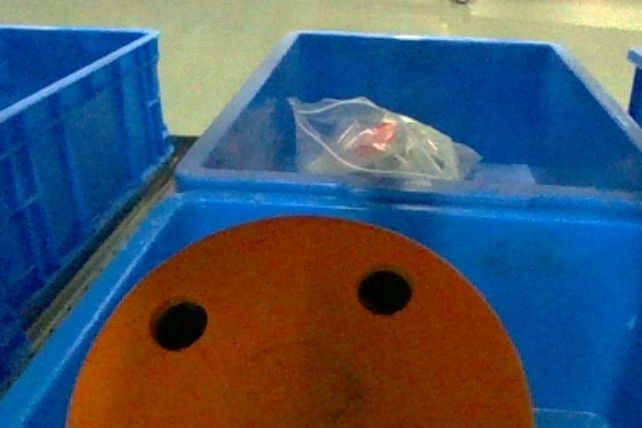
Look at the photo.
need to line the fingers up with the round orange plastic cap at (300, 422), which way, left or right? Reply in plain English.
Relative to the gripper, the round orange plastic cap at (300, 422) is on the left.

